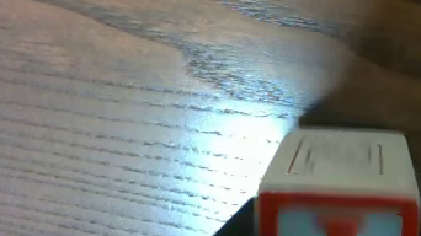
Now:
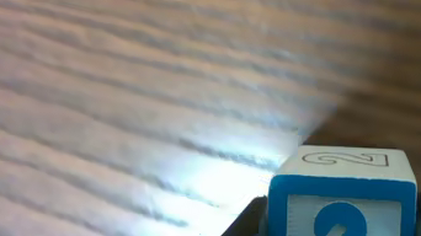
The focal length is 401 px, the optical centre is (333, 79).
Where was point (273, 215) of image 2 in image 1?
on the gripper
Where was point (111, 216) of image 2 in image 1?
out of view
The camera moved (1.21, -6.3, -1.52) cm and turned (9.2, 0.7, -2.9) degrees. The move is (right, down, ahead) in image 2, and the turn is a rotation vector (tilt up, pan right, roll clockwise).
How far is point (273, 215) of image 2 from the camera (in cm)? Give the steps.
Match in image 1: it moves with the camera, so can't triangulate
Estimated depth ≈ 7.8 cm
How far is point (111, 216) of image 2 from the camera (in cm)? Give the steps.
Match in image 1: out of view, so can't triangulate
Estimated depth ≈ 12.0 cm
